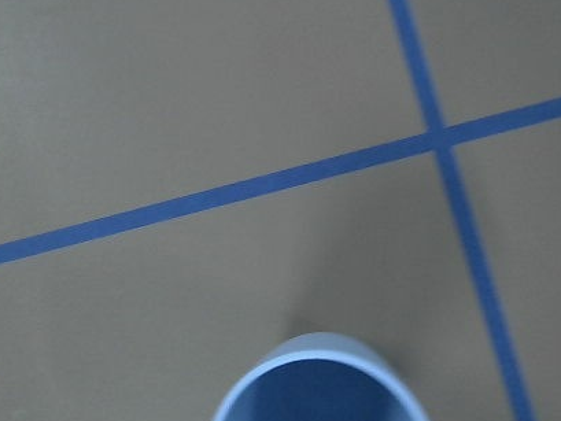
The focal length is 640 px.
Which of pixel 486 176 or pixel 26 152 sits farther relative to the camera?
pixel 26 152

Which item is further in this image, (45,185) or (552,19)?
(45,185)

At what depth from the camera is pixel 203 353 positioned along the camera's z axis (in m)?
0.327

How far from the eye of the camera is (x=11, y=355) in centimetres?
33.7

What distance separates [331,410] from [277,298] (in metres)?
0.060

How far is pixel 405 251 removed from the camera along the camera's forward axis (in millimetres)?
317

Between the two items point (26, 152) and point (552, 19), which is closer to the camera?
point (552, 19)

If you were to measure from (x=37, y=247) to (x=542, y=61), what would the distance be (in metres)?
0.274

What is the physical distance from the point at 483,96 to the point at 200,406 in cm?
21.0

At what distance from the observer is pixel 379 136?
32.0cm

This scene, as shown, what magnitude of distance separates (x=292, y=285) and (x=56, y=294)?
0.403 feet

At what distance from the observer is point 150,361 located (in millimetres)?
330

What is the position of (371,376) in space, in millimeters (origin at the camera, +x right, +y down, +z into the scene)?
(44, 81, 314)

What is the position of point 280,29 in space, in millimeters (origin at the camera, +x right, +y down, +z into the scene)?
(0, -93, 326)

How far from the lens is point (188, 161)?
0.329 metres

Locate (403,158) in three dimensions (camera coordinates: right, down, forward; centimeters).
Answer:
(6.2, -2.6, 31.8)

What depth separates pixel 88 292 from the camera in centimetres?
33.4

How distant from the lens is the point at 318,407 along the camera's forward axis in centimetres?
31.6

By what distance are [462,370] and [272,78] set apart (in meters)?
0.174

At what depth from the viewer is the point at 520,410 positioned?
12.21 inches

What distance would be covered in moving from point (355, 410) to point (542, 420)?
8.9cm
